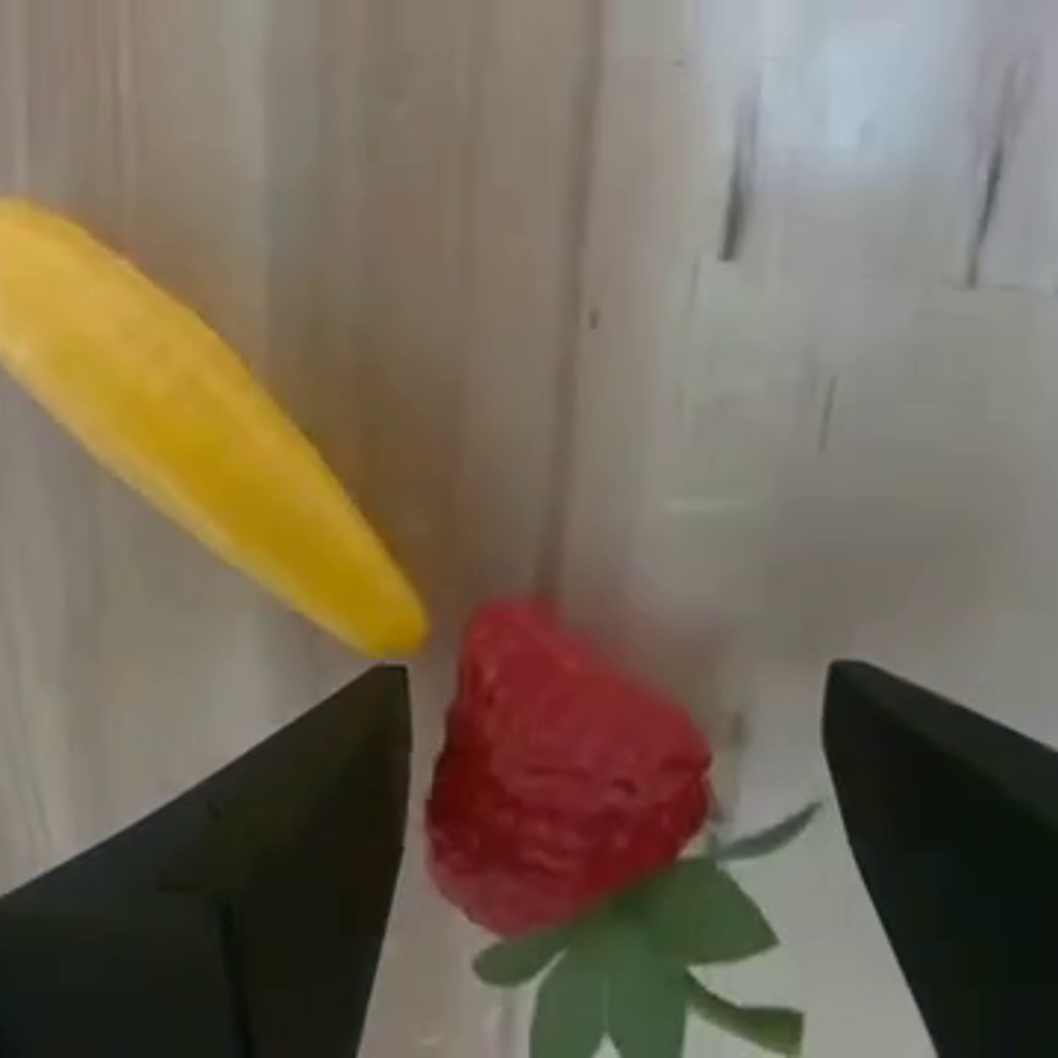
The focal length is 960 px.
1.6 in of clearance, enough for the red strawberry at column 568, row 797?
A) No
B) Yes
B)
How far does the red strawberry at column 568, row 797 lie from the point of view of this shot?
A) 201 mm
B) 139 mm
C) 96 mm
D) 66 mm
C)
